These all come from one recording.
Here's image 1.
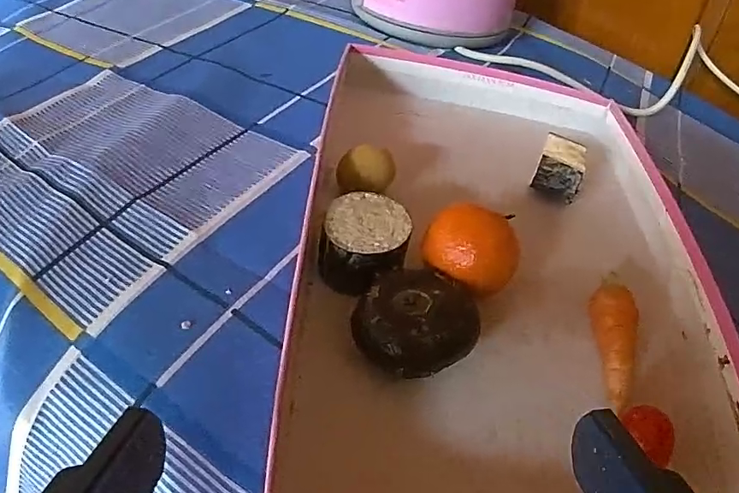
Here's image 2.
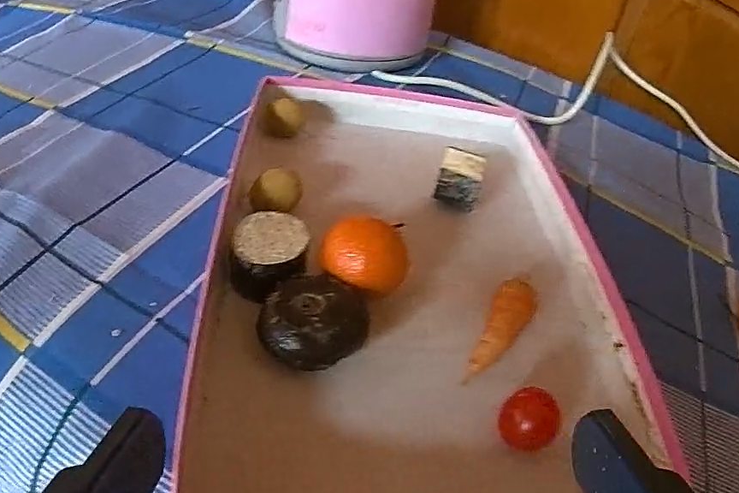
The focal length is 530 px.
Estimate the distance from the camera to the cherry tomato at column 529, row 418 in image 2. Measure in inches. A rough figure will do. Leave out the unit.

7

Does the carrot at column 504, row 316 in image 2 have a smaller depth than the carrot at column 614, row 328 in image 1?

No.

